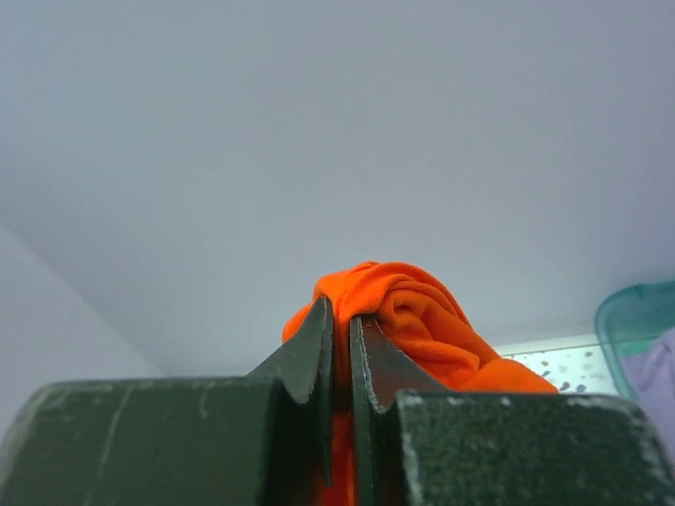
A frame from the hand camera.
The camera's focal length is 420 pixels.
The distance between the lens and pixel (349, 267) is 670 millimeters.
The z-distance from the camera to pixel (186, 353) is 916 millimeters.
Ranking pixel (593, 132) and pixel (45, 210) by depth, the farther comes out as pixel (45, 210).
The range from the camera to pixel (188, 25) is 456 millimeters.
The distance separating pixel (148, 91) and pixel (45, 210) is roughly 334 millimeters.
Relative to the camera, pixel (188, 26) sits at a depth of 457 millimeters.
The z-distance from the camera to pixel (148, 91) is 515 millimeters.
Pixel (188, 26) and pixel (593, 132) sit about 474 millimeters from each other.
